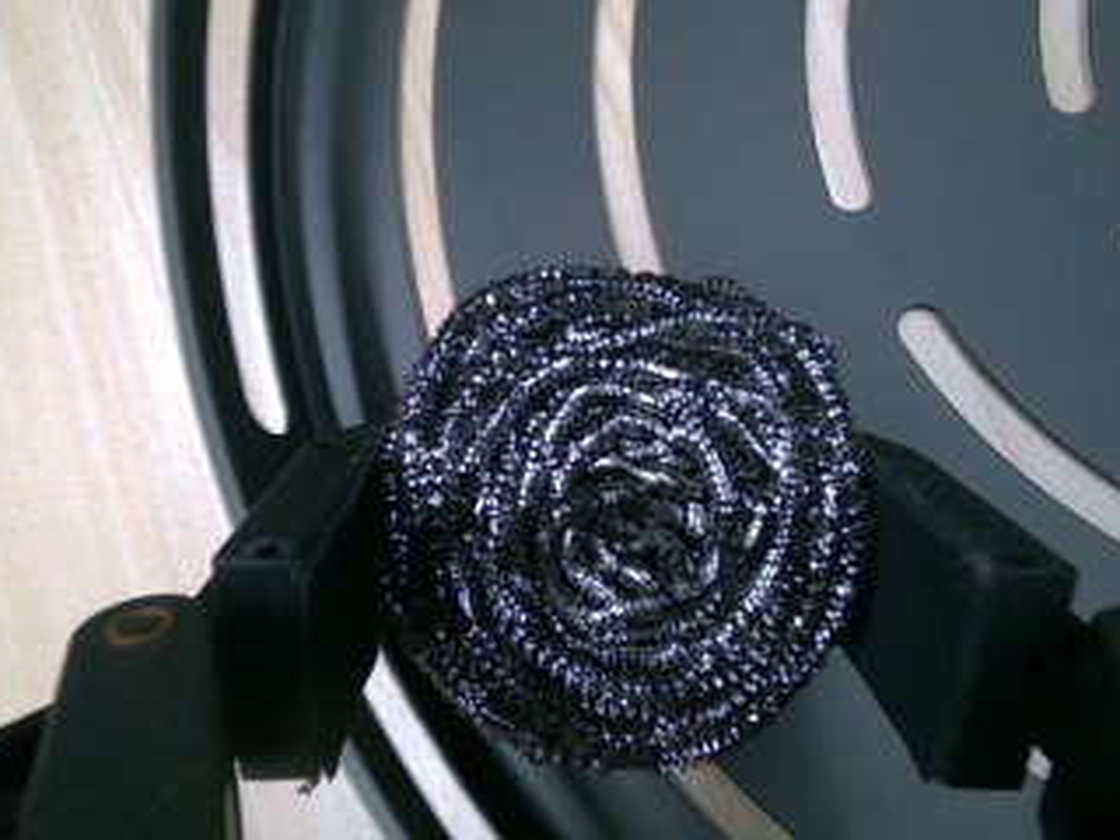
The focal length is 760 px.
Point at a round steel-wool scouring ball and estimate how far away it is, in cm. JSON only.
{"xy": [628, 502], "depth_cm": 6.5}
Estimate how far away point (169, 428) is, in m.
0.158
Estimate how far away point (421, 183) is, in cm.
15.3
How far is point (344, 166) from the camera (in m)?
0.155
